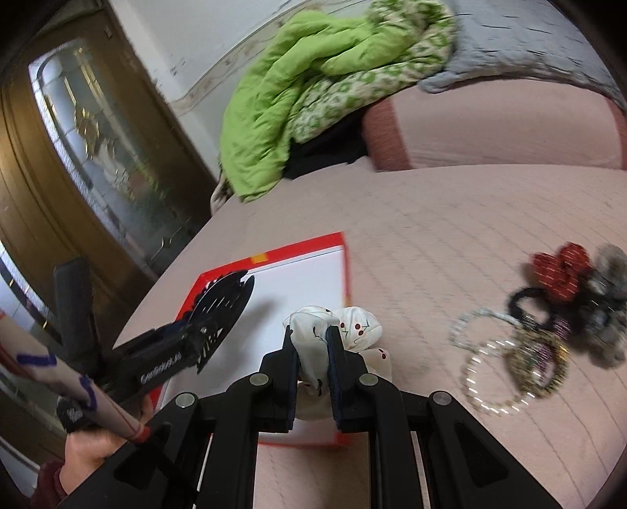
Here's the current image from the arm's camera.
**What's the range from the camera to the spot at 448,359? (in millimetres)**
173

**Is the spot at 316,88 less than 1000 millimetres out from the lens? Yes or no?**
Yes

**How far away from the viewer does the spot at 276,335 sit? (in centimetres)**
26.5

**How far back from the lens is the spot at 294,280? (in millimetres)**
327

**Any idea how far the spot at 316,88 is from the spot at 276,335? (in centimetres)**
62.4

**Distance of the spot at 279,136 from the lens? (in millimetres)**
625

